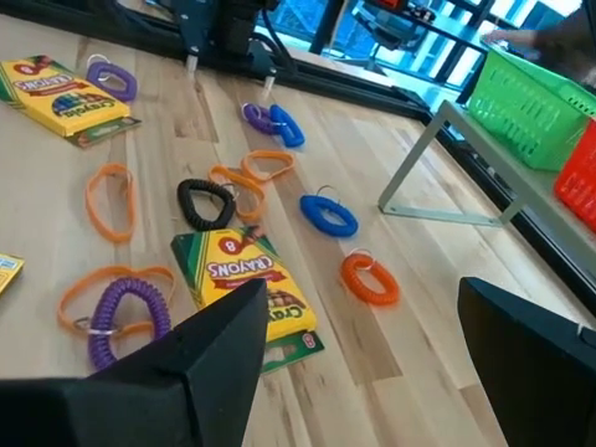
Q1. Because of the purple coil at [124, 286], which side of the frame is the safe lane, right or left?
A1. right

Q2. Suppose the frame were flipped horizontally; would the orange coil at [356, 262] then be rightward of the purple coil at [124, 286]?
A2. no

